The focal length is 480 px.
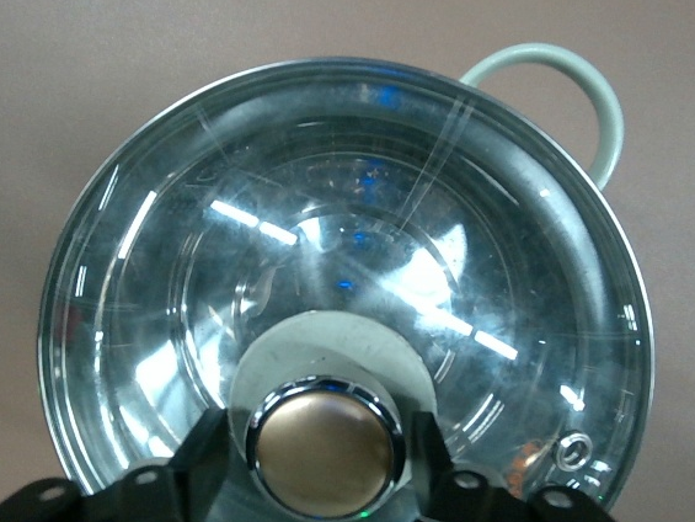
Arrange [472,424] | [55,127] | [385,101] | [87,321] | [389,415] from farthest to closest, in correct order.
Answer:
[55,127]
[472,424]
[87,321]
[385,101]
[389,415]

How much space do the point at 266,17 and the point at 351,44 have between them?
0.055 metres

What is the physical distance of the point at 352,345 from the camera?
15.2cm

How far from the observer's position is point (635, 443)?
0.571ft

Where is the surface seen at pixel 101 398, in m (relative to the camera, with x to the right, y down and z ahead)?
(-0.106, 0.059, 0.204)

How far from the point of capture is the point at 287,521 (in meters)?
0.206

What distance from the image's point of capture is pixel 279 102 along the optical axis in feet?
0.583

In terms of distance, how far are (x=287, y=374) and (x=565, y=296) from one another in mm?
116

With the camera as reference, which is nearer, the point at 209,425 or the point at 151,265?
the point at 209,425

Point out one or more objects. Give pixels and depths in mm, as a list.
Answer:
- knob [325,448]: 133 mm

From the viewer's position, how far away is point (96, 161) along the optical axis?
0.316 metres

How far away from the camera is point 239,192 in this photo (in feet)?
0.700

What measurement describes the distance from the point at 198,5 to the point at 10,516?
0.293 meters

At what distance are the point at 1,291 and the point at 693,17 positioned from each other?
0.479m

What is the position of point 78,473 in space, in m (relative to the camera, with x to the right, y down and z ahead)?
(-0.111, 0.087, 0.193)

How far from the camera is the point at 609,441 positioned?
0.593 ft

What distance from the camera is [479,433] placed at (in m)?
0.241

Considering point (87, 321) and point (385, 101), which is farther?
point (87, 321)
